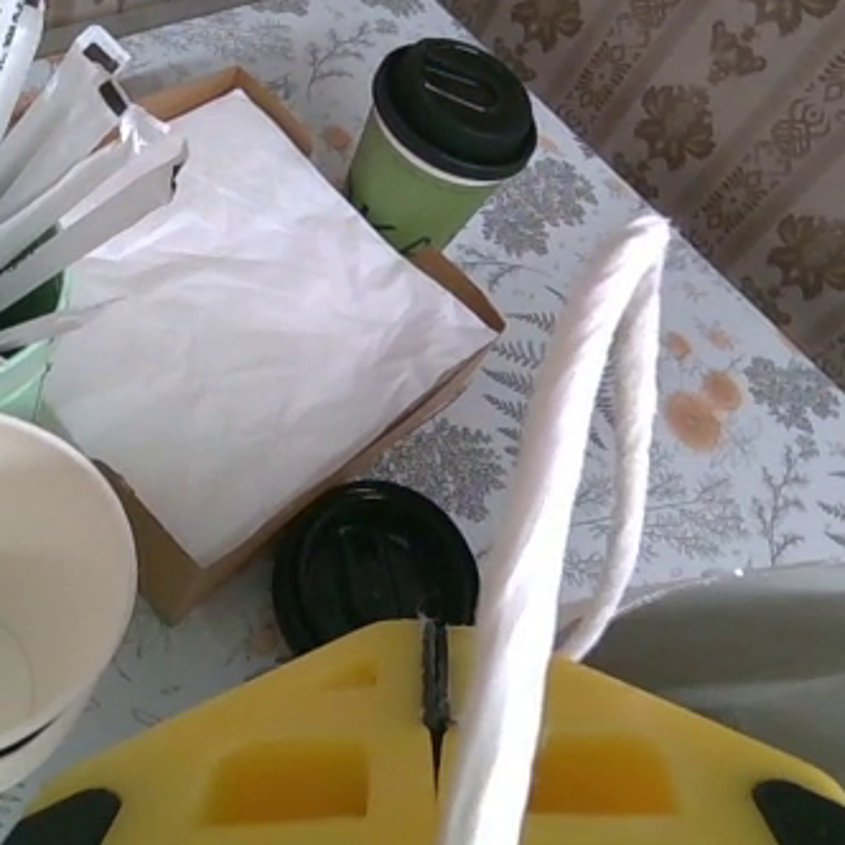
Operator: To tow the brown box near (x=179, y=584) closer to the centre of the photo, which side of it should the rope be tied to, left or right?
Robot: right
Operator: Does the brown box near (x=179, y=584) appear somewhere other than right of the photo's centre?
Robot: yes
